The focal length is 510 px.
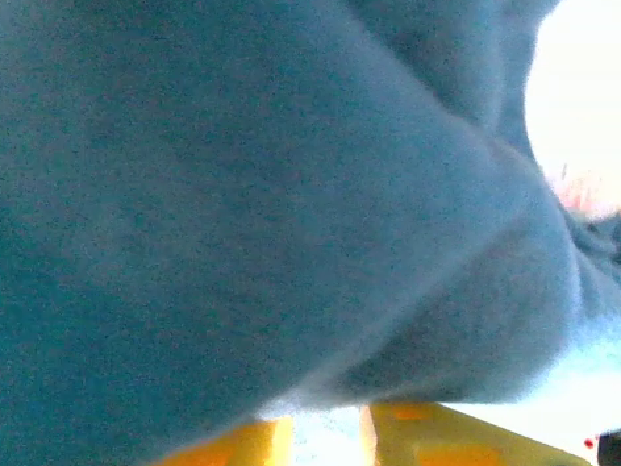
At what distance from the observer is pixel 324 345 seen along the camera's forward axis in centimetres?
6.2

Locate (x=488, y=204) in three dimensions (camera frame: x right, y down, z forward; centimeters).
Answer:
(2.4, -0.4, 6.9)

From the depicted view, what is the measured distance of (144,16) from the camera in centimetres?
5.3

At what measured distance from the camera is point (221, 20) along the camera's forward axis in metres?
0.054

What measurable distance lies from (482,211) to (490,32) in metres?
0.035

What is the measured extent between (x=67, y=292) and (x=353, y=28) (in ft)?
0.150

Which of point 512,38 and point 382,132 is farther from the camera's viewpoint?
point 512,38

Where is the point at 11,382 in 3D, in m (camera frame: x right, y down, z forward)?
(-0.032, 0.016, 0.055)

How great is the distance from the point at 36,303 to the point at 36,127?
19 millimetres

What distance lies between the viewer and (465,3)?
77 mm

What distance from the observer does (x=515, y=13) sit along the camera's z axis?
9.3 centimetres

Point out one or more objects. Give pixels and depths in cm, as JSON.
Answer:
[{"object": "blue cloth", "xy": [200, 170], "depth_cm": 5.7}]

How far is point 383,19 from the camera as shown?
71mm

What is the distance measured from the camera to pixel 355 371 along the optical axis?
72 mm

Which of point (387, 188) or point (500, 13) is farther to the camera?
point (500, 13)

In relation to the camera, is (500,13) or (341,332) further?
(500,13)

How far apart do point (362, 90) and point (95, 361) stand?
0.140 ft

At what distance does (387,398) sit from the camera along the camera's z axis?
0.079 meters
